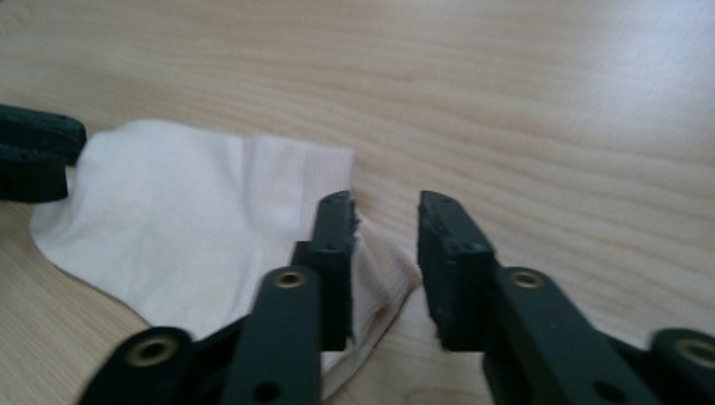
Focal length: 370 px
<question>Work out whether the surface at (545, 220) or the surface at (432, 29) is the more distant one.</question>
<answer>Of the two, the surface at (545, 220) and the surface at (432, 29), the farther is the surface at (432, 29).</answer>
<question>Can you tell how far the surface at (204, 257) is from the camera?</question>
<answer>The camera sees the surface at (204, 257) at a depth of 0.134 meters.</answer>
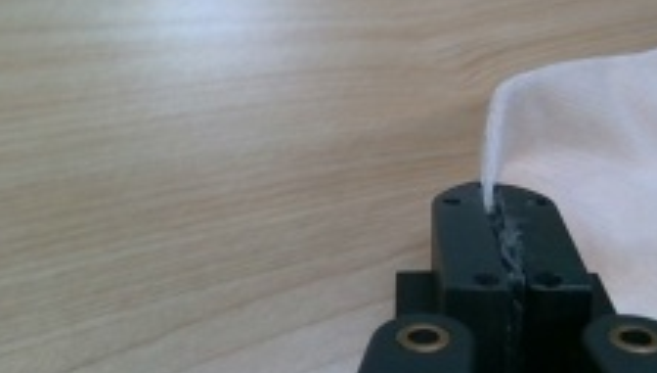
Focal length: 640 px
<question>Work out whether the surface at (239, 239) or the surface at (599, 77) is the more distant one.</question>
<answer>Of the two, the surface at (239, 239) and the surface at (599, 77), the farther is the surface at (599, 77).</answer>
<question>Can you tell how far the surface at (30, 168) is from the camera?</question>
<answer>The camera sees the surface at (30, 168) at a depth of 0.144 meters.</answer>
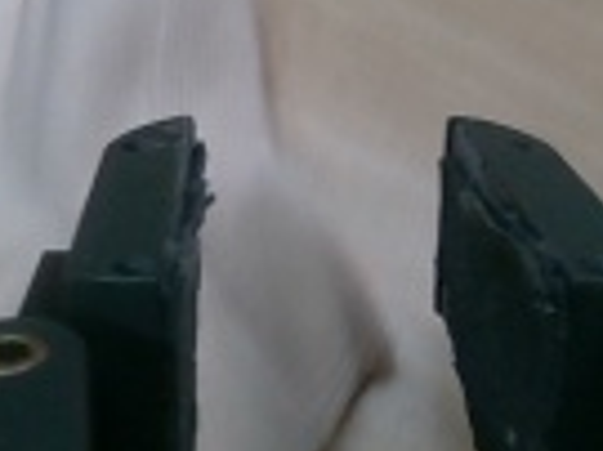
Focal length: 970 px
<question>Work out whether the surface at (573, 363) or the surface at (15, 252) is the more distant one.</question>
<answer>Of the two, the surface at (573, 363) and the surface at (15, 252), the farther is the surface at (15, 252).</answer>
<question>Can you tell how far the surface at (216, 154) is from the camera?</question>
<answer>The camera sees the surface at (216, 154) at a depth of 0.153 meters.</answer>
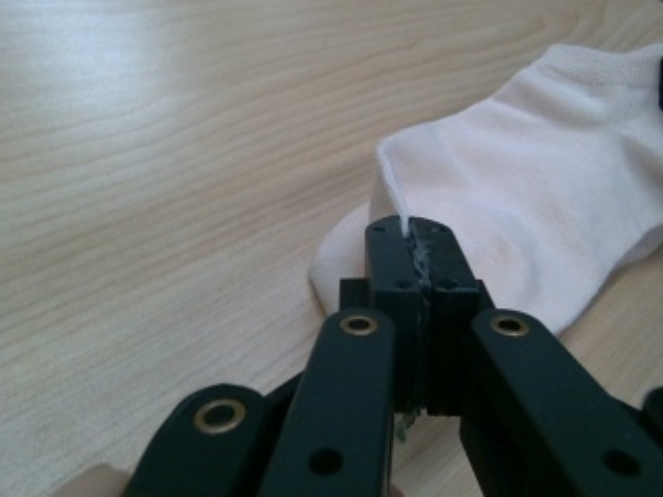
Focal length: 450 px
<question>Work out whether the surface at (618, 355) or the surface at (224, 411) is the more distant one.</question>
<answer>Of the two, the surface at (618, 355) and the surface at (224, 411), the farther is the surface at (618, 355).</answer>
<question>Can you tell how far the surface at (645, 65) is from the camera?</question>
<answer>The camera sees the surface at (645, 65) at a depth of 0.174 meters.</answer>
